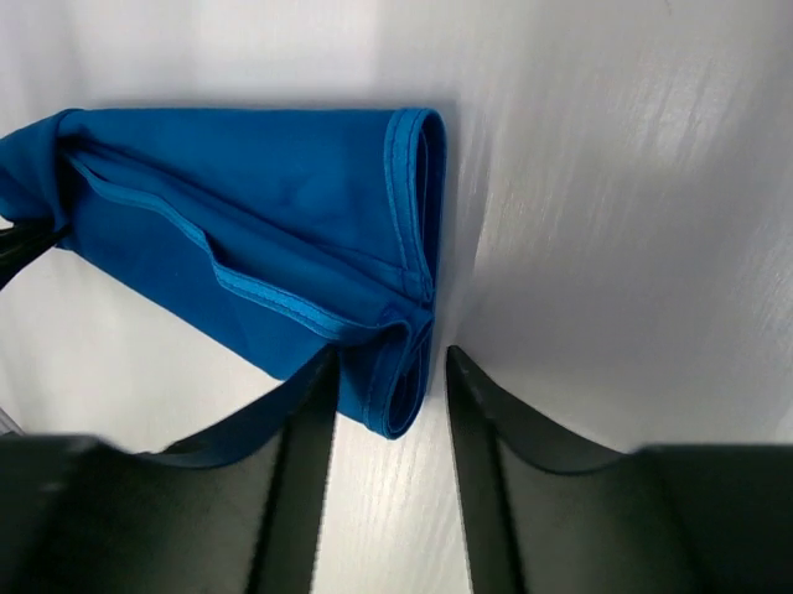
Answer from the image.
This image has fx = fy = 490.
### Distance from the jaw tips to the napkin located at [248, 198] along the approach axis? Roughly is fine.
The napkin located at [248, 198] is 5 cm ahead.

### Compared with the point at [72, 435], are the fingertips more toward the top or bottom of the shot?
The fingertips are nearer the top of the shot than the point at [72, 435].

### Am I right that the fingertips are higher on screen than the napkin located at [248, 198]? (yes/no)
No.

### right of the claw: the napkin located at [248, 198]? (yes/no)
No

